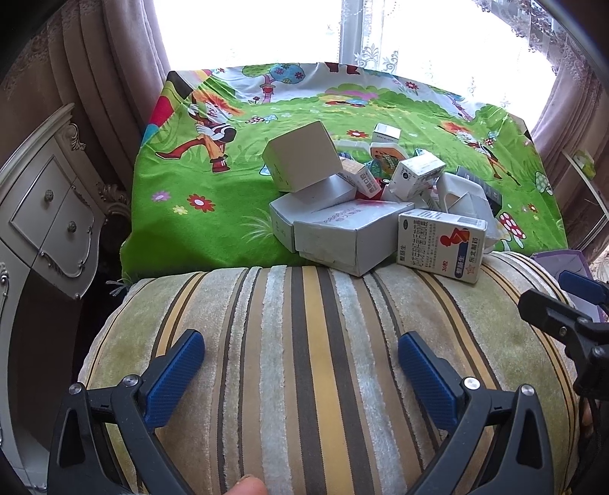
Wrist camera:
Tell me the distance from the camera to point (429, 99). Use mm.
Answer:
Seen from the camera, point (429, 99) lies at a depth of 503 mm.
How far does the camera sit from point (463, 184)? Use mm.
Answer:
Point (463, 184) appears at a camera distance of 197 mm.
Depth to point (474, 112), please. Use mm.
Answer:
In this image, the depth of point (474, 112) is roughly 452 mm.
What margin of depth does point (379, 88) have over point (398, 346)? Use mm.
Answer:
Relative to point (398, 346), point (379, 88) is further back by 403 mm.
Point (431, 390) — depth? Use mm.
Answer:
The image puts point (431, 390) at a depth of 72 mm.
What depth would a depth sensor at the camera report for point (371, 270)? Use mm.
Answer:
The distance between the lens and point (371, 270) is 166 mm.
